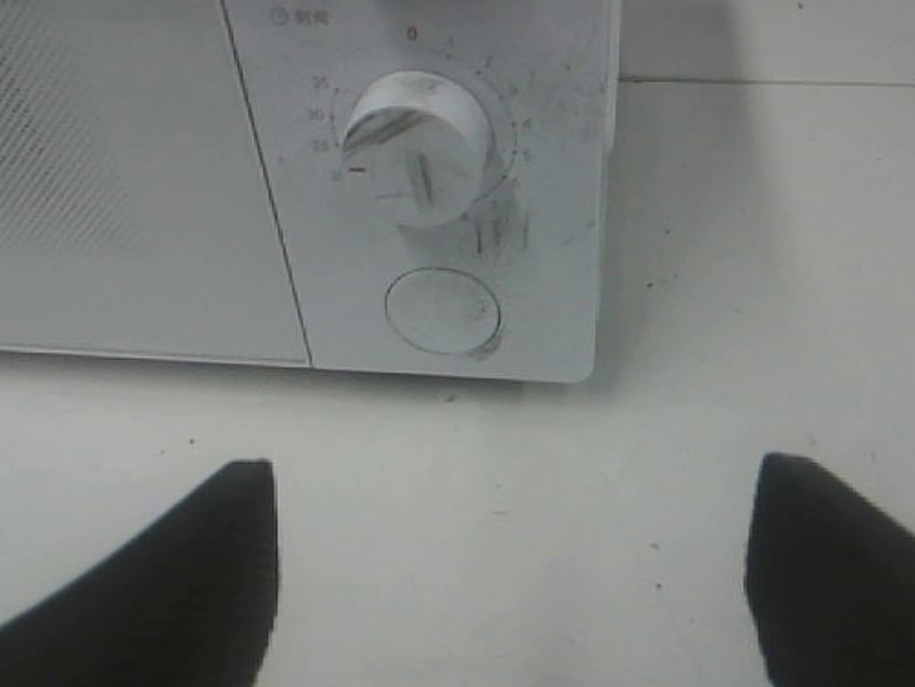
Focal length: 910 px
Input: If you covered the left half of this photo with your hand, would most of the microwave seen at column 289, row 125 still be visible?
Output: no
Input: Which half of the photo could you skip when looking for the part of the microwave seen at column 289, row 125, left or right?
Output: right
